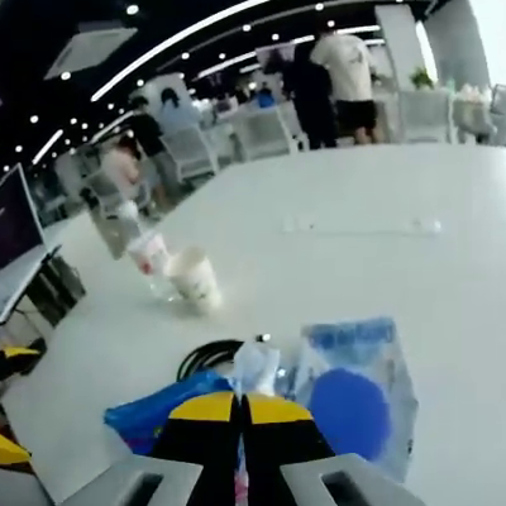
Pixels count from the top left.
<question>If they were matching objects, which would take up fewer pixels in this wrist-camera shot, the plastic bottle at (146, 246) or the thin white strip at (52, 141)?</question>
<answer>the thin white strip</answer>
<question>After swapping the positions of the paper cup at (201, 294) and the thin white strip at (52, 141) in an editor, which side of the paper cup at (201, 294) is the thin white strip at (52, 141) on, right or left?</question>
<answer>right</answer>
<question>Relative to the thin white strip at (52, 141), is the camera's pointing error a leftward one?</question>
<answer>no</answer>
